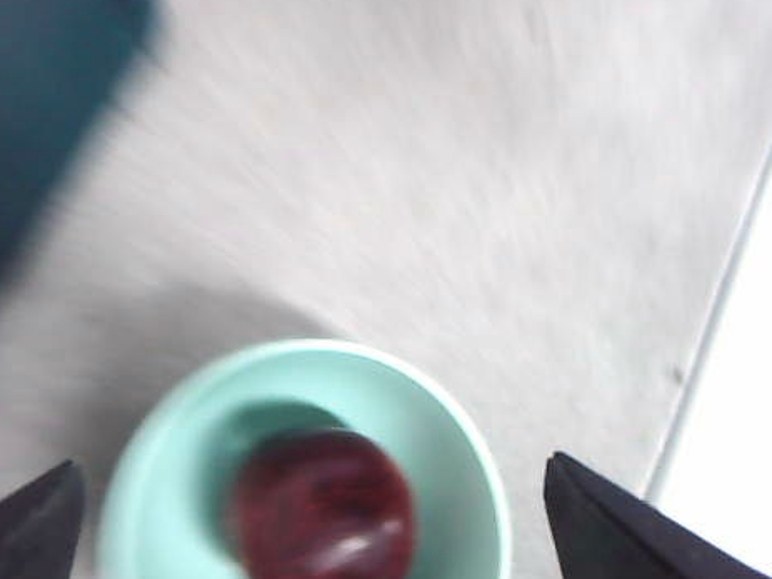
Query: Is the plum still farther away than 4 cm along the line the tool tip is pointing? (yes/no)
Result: yes
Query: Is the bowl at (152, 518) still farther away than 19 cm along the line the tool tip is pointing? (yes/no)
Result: no
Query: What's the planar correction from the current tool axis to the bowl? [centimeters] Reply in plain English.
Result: 5.4 cm to the left and 8.1 cm down in the gripper frame.
